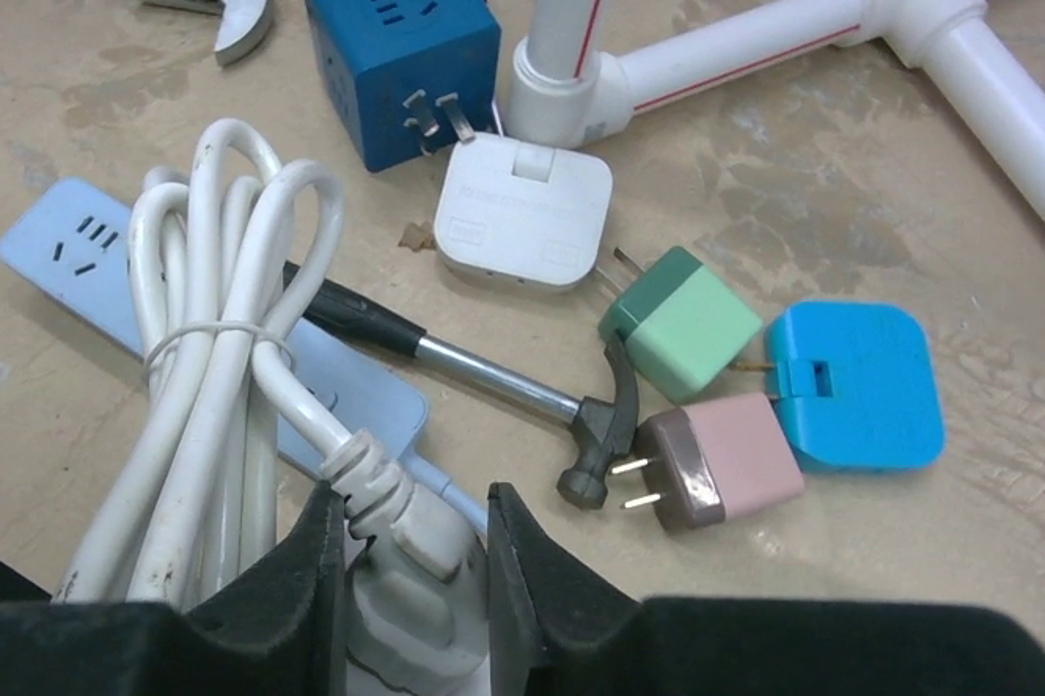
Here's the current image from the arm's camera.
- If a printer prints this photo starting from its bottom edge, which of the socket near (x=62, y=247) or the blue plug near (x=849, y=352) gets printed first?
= the blue plug
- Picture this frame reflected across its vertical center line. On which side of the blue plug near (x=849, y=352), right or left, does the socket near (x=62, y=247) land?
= right
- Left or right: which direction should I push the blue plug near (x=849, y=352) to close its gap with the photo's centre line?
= left
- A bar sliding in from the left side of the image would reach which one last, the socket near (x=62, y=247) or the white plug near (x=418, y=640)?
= the white plug
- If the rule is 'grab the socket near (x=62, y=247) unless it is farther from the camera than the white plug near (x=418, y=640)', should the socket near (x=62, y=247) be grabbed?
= no
